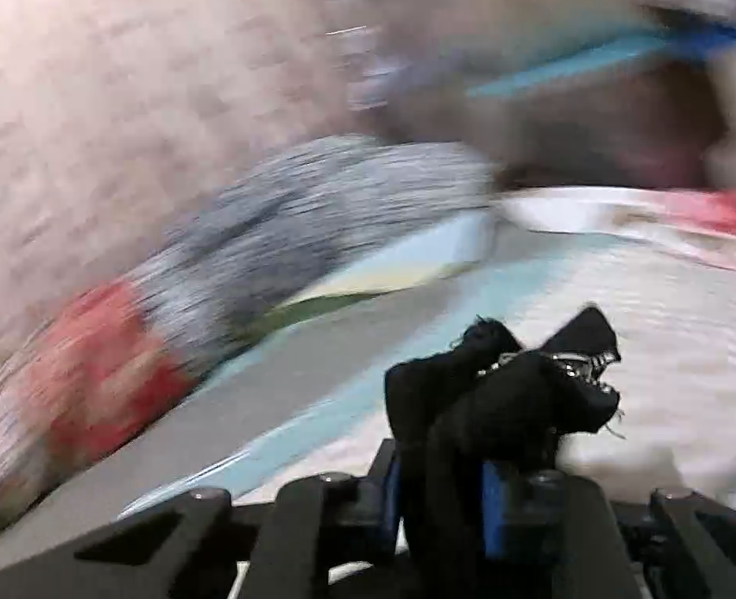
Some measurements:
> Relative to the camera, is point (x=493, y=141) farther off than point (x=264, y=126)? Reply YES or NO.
NO
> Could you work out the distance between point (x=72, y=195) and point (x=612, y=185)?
approximately 1.196 meters
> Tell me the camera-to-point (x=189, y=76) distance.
approximately 1.306 meters
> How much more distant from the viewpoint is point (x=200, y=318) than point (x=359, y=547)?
approximately 0.668 meters
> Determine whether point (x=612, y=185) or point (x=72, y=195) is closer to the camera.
point (x=612, y=185)
